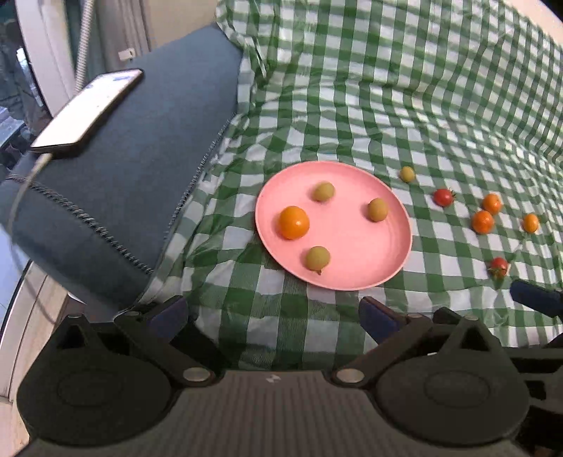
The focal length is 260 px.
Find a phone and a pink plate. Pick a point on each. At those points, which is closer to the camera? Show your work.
Phone: at (65, 137), depth ≈ 17.0 cm
Pink plate: at (368, 252), depth ≈ 31.1 cm
Depths: 17.0 < 31.1
Answer: phone
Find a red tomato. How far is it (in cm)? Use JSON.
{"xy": [442, 195], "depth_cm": 36.1}
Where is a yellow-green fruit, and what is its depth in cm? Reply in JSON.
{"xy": [378, 210], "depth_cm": 32.7}
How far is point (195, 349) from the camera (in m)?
0.24
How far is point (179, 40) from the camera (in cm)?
37.6
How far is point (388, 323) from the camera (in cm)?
10.1
